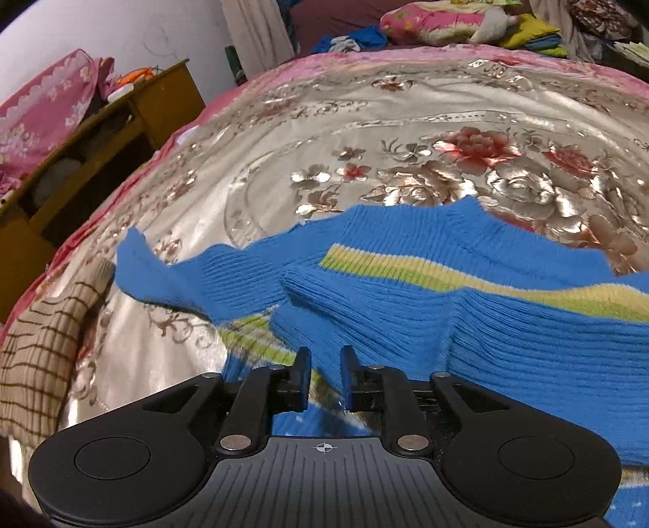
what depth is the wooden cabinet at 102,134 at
~86.6cm
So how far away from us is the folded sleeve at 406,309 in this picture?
~18.7cm
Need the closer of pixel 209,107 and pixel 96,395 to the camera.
Pixel 96,395
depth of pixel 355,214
~26.6cm
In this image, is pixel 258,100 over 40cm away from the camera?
Yes
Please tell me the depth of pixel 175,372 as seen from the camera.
~21.9cm
